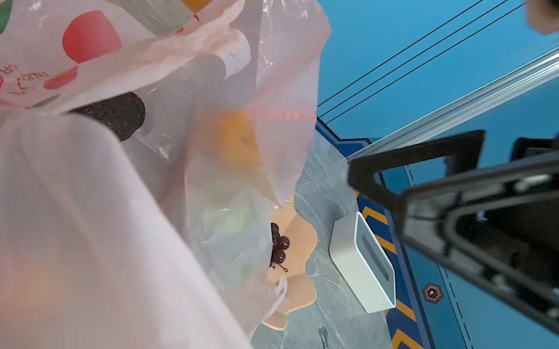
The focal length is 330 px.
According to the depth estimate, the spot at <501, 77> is eight hundred ninety-five millimetres from the camera.
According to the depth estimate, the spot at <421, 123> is nine hundred eighty-two millimetres from the camera.
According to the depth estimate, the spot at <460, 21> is seven hundred fifty-eight millimetres from the camera.
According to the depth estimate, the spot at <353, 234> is six hundred eighty-nine millimetres from the camera.
